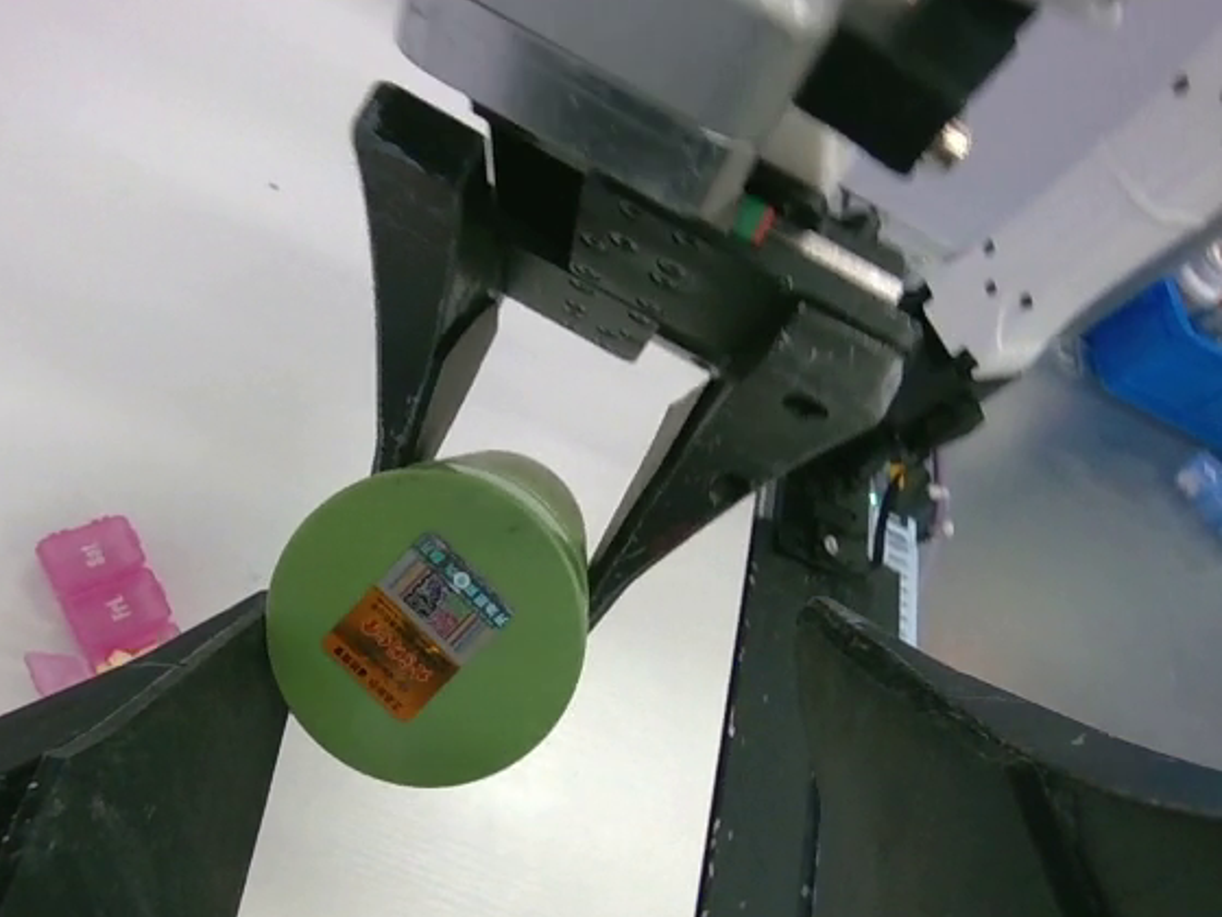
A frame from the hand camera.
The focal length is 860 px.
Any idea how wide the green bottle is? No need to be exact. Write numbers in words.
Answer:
Five centimetres.
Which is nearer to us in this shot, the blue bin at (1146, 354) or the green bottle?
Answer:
The green bottle.
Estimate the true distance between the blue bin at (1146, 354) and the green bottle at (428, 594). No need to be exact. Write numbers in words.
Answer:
Eighty-five centimetres.
